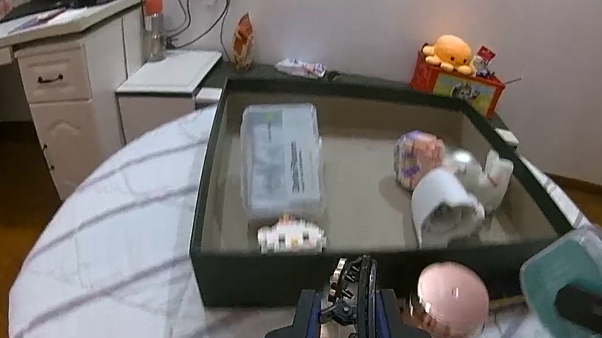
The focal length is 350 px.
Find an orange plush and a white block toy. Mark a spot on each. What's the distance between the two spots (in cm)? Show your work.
Orange plush: pixel (450, 51), depth ≈ 114.4 cm
White block toy: pixel (290, 237), depth ≈ 22.3 cm
Difference in the image plane ≈ 73.1 cm
Depth difference = 114.4 − 22.3 = 92.1 cm
Straight-line distance = √(difference in the image plane² + depth difference²) = √(73.1² + 92.1²) = 117.6 cm
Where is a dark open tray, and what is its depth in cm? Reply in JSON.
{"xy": [295, 277], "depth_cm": 19.1}
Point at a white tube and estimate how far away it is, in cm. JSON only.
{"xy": [446, 200], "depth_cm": 24.5}
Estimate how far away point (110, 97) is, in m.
0.94
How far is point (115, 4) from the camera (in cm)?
80.6
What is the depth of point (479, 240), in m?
0.29
